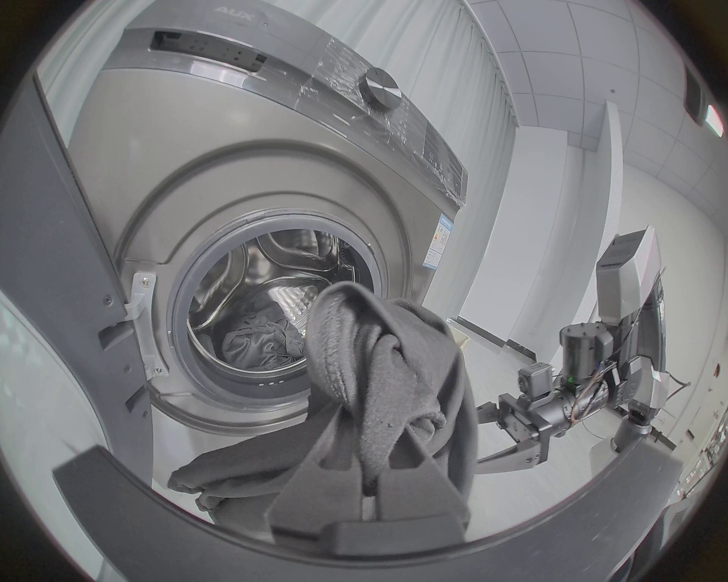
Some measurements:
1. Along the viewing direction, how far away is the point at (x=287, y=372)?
36.7 cm
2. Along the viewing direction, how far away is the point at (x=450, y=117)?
95.6 cm
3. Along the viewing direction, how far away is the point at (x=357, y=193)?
23.8 cm
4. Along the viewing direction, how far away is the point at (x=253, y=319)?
50.0 cm
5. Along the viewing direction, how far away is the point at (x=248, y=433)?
27.4 cm
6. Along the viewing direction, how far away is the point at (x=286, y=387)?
33.6 cm
